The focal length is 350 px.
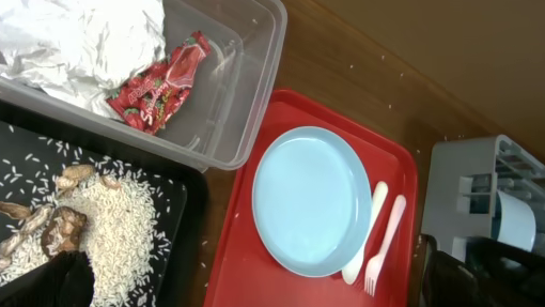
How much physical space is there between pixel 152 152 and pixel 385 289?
0.38 meters

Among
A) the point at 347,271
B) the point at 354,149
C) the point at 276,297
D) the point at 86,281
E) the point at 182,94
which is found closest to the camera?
the point at 86,281

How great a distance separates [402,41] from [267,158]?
1.022 ft

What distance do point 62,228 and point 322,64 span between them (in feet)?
1.25

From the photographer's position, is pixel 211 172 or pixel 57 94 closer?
pixel 57 94

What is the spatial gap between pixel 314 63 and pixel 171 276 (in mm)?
333

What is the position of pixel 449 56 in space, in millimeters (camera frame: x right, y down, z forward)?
(286, -158, 568)

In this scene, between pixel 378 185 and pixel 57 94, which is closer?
pixel 57 94

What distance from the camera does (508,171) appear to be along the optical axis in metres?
0.60

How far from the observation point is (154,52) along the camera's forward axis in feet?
1.17

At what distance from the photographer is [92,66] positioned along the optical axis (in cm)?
31.2

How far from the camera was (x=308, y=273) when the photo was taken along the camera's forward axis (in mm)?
415

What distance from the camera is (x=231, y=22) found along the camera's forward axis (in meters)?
0.41

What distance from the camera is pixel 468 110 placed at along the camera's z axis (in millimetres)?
676

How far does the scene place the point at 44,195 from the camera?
303 millimetres

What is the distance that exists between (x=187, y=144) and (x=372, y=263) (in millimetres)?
297

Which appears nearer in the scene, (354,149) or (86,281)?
(86,281)

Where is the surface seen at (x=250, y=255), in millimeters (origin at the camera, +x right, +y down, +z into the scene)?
(-25, 116, 399)

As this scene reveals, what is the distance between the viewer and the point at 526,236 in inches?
19.02

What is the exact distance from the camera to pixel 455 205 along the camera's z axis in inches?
20.56

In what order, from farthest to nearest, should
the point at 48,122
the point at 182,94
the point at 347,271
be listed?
the point at 347,271 → the point at 182,94 → the point at 48,122

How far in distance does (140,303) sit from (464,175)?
18.69 inches

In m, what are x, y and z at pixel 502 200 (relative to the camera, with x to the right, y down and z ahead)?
(0.317, 0.065, 0.489)
